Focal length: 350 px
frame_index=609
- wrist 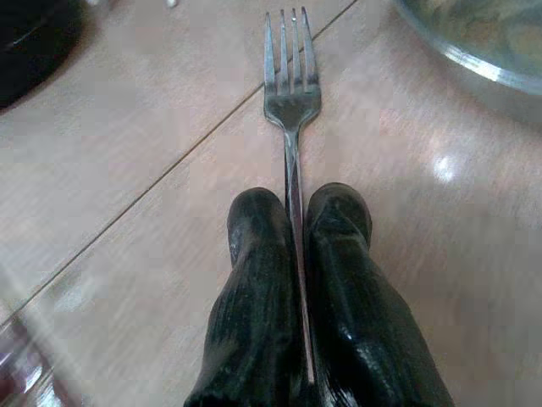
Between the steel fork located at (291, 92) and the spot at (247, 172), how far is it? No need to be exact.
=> around 4 centimeters
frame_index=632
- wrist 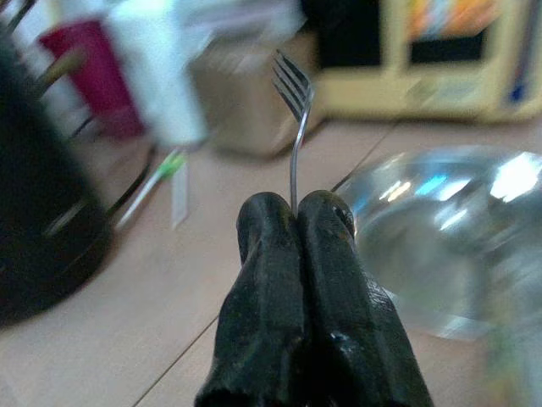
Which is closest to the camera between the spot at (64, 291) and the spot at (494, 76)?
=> the spot at (64, 291)
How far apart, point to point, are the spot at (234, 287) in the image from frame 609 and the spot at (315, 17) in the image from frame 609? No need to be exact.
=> around 13 centimeters
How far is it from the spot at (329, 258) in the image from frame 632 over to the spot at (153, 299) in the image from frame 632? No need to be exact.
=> around 19 centimeters
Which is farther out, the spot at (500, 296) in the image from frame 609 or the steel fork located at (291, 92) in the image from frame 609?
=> the steel fork located at (291, 92) in the image from frame 609
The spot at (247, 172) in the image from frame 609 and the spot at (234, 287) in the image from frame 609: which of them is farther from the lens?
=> the spot at (247, 172) in the image from frame 609
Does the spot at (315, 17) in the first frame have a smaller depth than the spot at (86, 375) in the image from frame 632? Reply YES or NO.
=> YES
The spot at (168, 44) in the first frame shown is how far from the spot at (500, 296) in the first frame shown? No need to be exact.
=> around 17 centimeters
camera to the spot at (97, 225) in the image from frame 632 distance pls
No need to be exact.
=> around 26 centimeters
